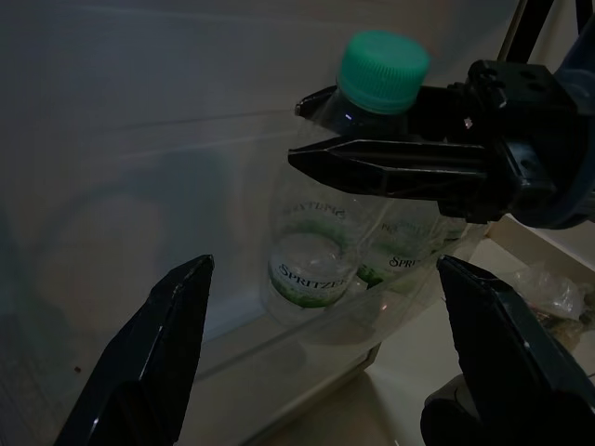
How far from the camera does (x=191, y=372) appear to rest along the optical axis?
87 millimetres

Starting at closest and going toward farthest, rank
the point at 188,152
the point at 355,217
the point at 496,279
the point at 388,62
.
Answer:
1. the point at 496,279
2. the point at 388,62
3. the point at 355,217
4. the point at 188,152

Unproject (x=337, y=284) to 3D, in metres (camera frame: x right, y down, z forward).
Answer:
(0.022, 0.034, 0.207)

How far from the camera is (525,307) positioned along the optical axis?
0.079 m

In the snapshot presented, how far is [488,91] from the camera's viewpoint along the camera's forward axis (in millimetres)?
142

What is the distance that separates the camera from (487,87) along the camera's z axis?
14.4 centimetres

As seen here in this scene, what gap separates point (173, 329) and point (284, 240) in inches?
4.83

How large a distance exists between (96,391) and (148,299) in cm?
2.3

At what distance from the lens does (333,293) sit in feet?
0.694

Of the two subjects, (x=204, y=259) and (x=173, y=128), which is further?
(x=173, y=128)

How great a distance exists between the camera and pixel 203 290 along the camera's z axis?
0.098 m

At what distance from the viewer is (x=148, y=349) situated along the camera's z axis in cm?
7.0

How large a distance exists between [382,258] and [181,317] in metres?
0.188

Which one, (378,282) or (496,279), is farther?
(378,282)

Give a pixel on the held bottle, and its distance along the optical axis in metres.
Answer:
(321, 251), 0.191 metres

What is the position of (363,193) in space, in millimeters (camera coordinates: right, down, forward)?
(25, -11, 141)

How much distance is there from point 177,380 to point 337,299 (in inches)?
6.20

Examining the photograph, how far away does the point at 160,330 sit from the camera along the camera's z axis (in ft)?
0.245
